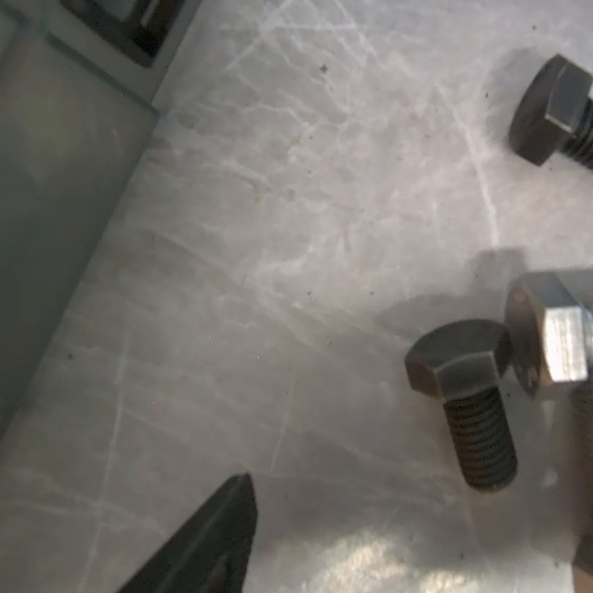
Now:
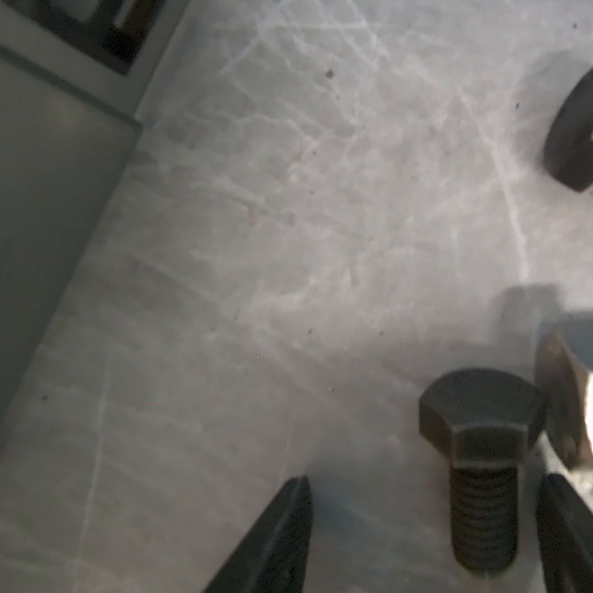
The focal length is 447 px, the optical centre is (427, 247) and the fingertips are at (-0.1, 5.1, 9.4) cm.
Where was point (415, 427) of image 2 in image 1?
[403, 374]
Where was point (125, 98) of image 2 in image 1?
[147, 89]
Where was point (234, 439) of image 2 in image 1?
[243, 389]
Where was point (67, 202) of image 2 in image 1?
[97, 178]
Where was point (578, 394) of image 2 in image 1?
[538, 330]
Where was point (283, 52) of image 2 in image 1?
[283, 50]
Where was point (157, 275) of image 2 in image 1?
[172, 246]
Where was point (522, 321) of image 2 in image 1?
[494, 280]
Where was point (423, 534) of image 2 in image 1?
[411, 467]
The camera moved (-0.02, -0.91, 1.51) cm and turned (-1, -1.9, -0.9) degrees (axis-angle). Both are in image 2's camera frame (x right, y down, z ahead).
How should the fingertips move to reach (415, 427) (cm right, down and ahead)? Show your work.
In image 1: (403, 374)
Lens distortion: small
Corrected for the turn = (403, 374) rotated by (1, 1.9, 0.9) degrees = (416, 365)
Shift in y = 365 − 427 = -62 px
Pixels from centre = 365 − 247 = 118 px
Depth = (focal length × move down − pixels from centre × move ahead) ÷ shift = (447 × (-0.91) − 118 × 1.51) ÷ (-62) = (-406.77 − 178.18) ÷ (-62) = -584.95 ÷ (-62) = 9.4 cm
Right of the camera ≈ -0.3 cm
Down from the camera ≈ 3.6 cm
Offset = (right, down, depth) − fingertips = (-0.3, 3.6, 9.4) − (-0.1, 5.1, 9.4) = (-0.2, -1.5, 0.0) cm
Between the fingers? maybe
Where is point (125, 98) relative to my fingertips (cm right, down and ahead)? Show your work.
In image 1: (147, 89)
Lens distortion: small
Corrected for the turn = (147, 89) rotated by (1, 1.9, 0.9) degrees = (168, 79)
Shift in x = 168 − 125 = 43 px
Pixels from centre = 168 − 427 = -259 px
Depth = (focal length × move right − pixels from centre × move ahead) ÷ shift = (447 × (-0.02) − (-259) × 1.51) ÷ 43 = (-8.94 − (-391.09)) ÷ 43 = 382.15 ÷ 43 = 8.9 cm
Right of the camera ≈ -6.0 cm
Down from the camera ≈ -2.8 cm
Offset = (right, down, depth) − fingertips = (-6.0, -2.8, 8.9) − (-0.1, 5.1, 9.4) = (-5.9, -7.9, -0.5) cm
Between the fingers? no
